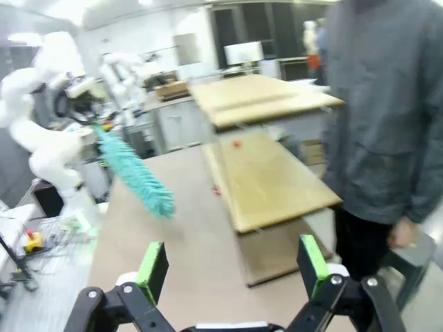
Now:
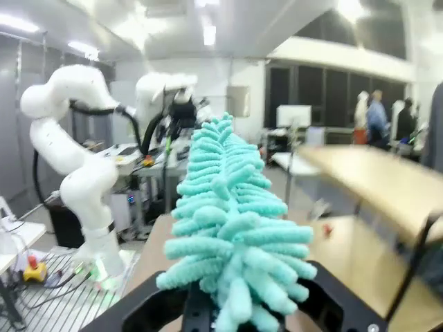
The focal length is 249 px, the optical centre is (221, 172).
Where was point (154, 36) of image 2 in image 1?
[90, 8]
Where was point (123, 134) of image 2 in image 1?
hidden
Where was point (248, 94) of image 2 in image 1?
[195, 40]
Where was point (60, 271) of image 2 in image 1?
[54, 235]
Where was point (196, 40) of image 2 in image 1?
[133, 1]
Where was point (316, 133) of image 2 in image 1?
[269, 66]
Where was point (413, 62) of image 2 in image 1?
out of view
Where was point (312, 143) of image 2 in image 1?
[267, 75]
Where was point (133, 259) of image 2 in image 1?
[109, 208]
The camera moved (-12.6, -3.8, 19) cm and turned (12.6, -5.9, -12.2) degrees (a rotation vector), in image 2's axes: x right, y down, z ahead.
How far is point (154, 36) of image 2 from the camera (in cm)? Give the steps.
In image 1: (90, 8)
Lens distortion: too large to triangulate
Depth by eye ≈ 381.3 cm
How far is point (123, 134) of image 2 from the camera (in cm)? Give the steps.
In image 1: hidden, so can't triangulate
Depth by eye ≈ 517.1 cm
